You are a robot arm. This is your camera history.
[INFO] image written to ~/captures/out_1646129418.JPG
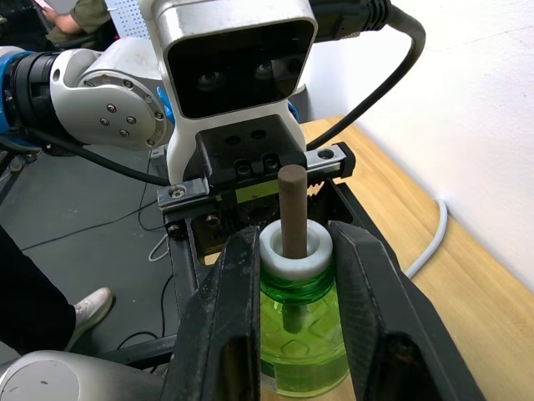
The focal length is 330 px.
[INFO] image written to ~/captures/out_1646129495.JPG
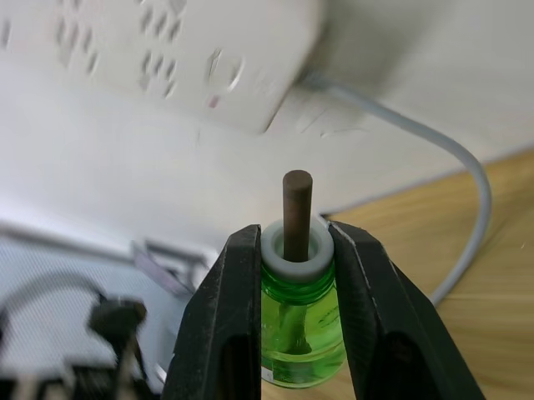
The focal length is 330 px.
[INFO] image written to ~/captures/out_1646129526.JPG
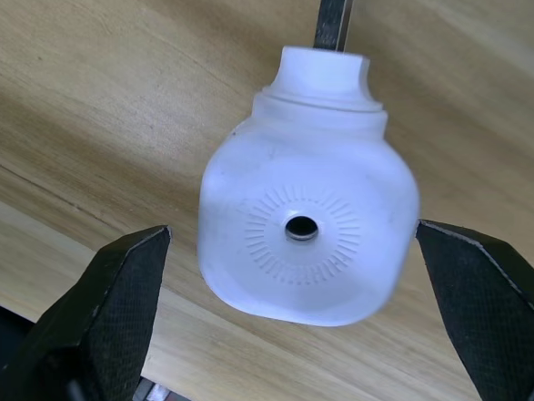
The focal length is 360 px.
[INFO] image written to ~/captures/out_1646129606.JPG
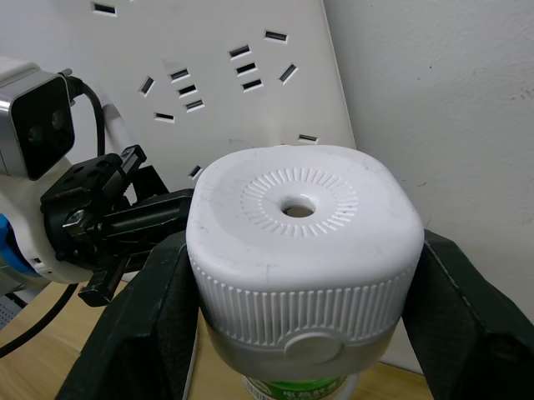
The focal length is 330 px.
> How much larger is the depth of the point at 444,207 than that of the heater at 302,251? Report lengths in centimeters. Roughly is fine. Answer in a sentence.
Taking the heater at 302,251 as the reference, the point at 444,207 is farther away by 11 cm.
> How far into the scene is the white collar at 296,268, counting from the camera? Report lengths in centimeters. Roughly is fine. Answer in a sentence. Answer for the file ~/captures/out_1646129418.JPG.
The distance from the camera to the white collar at 296,268 is 9 cm.
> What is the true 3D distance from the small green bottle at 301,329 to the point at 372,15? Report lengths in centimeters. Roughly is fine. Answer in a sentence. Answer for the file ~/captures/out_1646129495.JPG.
Between the small green bottle at 301,329 and the point at 372,15, the distance is 16 cm.
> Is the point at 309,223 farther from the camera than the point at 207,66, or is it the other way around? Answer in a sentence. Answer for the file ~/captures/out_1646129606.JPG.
Of the point at 309,223 and the point at 207,66, the one sitting further away is the point at 207,66.
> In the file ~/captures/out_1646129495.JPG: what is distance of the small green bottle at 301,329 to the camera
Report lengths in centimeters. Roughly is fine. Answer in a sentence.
From the lens, the small green bottle at 301,329 is about 9 cm away.
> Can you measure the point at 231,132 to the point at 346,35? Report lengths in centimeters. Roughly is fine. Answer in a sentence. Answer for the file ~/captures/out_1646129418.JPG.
A string stretched from the point at 231,132 to the point at 346,35 would measure 5 cm.
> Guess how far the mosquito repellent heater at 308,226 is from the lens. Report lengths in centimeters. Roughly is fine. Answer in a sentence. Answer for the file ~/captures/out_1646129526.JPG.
The mosquito repellent heater at 308,226 lies at roughly 9 cm from the camera.
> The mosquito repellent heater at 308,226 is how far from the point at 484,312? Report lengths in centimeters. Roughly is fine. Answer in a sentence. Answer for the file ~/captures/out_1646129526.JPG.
Going straight from the point at 484,312 to the mosquito repellent heater at 308,226 covers 4 cm.
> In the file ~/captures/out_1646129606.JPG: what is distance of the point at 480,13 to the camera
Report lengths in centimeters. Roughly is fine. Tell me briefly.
The point at 480,13 is at a depth of 12 cm.
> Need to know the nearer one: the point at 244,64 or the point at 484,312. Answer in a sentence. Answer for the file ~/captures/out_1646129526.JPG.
Looking at the point at 244,64 and the point at 484,312, the camera sits closer to the point at 484,312.
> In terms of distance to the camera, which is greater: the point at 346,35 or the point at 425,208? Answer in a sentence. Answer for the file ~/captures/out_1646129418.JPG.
Of the pair the point at 346,35 and the point at 425,208, the one farther out is the point at 425,208.
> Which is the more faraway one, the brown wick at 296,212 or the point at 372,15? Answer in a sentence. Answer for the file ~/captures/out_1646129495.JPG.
Between the brown wick at 296,212 and the point at 372,15, the object deeper in the scene is the point at 372,15.
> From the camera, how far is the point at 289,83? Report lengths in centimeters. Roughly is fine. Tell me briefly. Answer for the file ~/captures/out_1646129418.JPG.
The depth of the point at 289,83 is 11 cm.
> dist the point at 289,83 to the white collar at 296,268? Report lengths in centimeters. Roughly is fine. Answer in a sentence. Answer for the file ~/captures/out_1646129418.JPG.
The distance from the point at 289,83 to the white collar at 296,268 is 6 cm.
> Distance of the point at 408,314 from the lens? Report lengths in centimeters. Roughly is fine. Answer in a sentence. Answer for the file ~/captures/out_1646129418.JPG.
The estimated depth of the point at 408,314 from the camera is 6 cm.
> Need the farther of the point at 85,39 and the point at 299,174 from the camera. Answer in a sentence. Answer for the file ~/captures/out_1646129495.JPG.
Checking the point at 85,39 against the point at 299,174, the farther from the camera turns out to be the point at 85,39.
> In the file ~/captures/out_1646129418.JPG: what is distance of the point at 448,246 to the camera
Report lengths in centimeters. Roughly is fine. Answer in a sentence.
The distance from the camera to the point at 448,246 is 33 cm.
